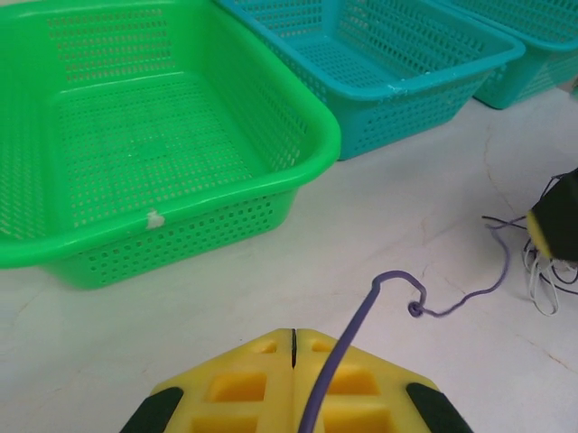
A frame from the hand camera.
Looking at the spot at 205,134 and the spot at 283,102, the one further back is the spot at 205,134.
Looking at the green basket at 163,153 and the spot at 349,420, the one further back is the green basket at 163,153.
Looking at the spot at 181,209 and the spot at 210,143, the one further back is the spot at 210,143.
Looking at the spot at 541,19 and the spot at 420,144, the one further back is the spot at 541,19.
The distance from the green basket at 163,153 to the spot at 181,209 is 8 inches.
